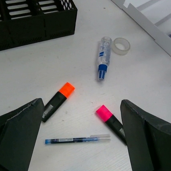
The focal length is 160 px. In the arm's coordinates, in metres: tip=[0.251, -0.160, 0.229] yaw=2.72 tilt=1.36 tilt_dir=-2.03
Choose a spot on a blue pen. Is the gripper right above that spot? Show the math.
Blue pen: pixel (78, 139)
Going straight down, the gripper lands at: (65, 136)
Gap right in the image ≈ 0.027 m
Gap up in the image ≈ -0.004 m
Image right, in the arm's axes = (cos(yaw), sin(yaw)) = (cos(2.72), sin(2.72)) = (-0.912, 0.409)
Image up, in the arm's axes = (-sin(yaw), cos(yaw)) = (-0.409, -0.912)
Move = gap right * image right + gap up * image up = 0.027 * (-0.912, 0.409) + (-0.004) * (-0.409, -0.912) = (-0.023, 0.015) m
New position = tip + move = (0.251, -0.160) + (-0.023, 0.015) = (0.228, -0.145) m
Distance to move = sqrt((-0.023)^2 + 0.015^2) = 0.027 m
Lined up (within 0.02 m)? 0.027 >= 0.02, so no
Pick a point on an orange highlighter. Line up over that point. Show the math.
Orange highlighter: pixel (58, 100)
Going straight down, the gripper lands at: (65, 136)
Gap right in the image ≈ -0.023 m
Gap up in the image ≈ 0.075 m
Image right, in the arm's axes = (cos(yaw), sin(yaw)) = (cos(2.72), sin(2.72)) = (-0.912, 0.409)
Image up, in the arm's axes = (-sin(yaw), cos(yaw)) = (-0.409, -0.912)
Move = gap right * image right + gap up * image up = -0.023 * (-0.912, 0.409) + 0.075 * (-0.409, -0.912) = (-0.010, -0.078) m
New position = tip + move = (0.251, -0.160) + (-0.010, -0.078) = (0.241, -0.238) m
Distance to move = sqrt((-0.010)^2 + (-0.078)^2) = 0.079 m
Already lined up (within 0.02 m)? 0.079 >= 0.02, so no
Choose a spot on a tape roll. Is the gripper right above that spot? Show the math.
Tape roll: pixel (121, 46)
Going straight down, the gripper lands at: (65, 136)
Gap right in the image ≈ 0.146 m
Gap up in the image ≈ 0.264 m
Image right, in the arm's axes = (cos(yaw), sin(yaw)) = (cos(2.72), sin(2.72)) = (-0.912, 0.409)
Image up, in the arm's axes = (-sin(yaw), cos(yaw)) = (-0.409, -0.912)
Move = gap right * image right + gap up * image up = 0.146 * (-0.912, 0.409) + 0.264 * (-0.409, -0.912) = (-0.241, -0.181) m
New position = tip + move = (0.251, -0.160) + (-0.241, -0.181) = (0.010, -0.341) m
Distance to move = sqrt((-0.241)^2 + (-0.181)^2) = 0.301 m
Lined up (within 0.02 m)? 0.301 >= 0.02, so no
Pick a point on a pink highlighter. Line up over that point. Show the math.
Pink highlighter: pixel (110, 122)
Going straight down, the gripper lands at: (65, 136)
Gap right in the image ≈ 0.098 m
Gap up in the image ≈ 0.032 m
Image right, in the arm's axes = (cos(yaw), sin(yaw)) = (cos(2.72), sin(2.72)) = (-0.912, 0.409)
Image up, in the arm's axes = (-sin(yaw), cos(yaw)) = (-0.409, -0.912)
Move = gap right * image right + gap up * image up = 0.098 * (-0.912, 0.409) + 0.032 * (-0.409, -0.912) = (-0.102, 0.011) m
New position = tip + move = (0.251, -0.160) + (-0.102, 0.011) = (0.149, -0.149) m
Distance to move = sqrt((-0.102)^2 + 0.011^2) = 0.103 m
Already lined up (within 0.02 m)? 0.103 >= 0.02, so no
